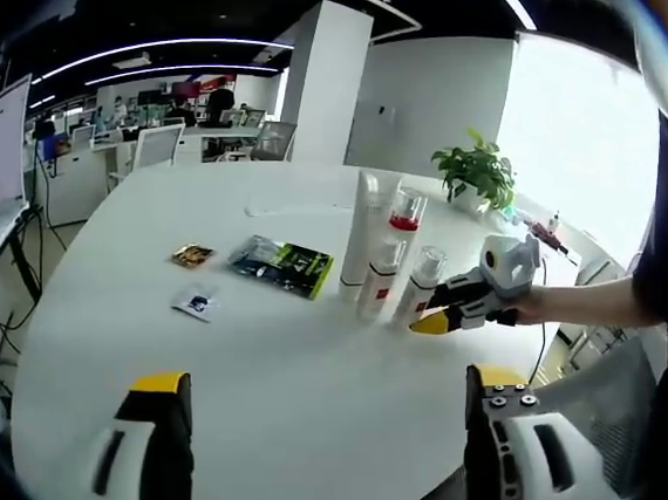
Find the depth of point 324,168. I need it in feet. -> 3.6 ft
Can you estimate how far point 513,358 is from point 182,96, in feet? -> 17.1 ft
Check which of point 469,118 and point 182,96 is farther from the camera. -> point 182,96
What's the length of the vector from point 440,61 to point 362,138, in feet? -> 5.7 ft
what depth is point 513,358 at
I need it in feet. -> 0.9 ft
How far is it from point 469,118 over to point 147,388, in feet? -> 9.7 ft
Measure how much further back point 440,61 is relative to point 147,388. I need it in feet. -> 7.0 ft
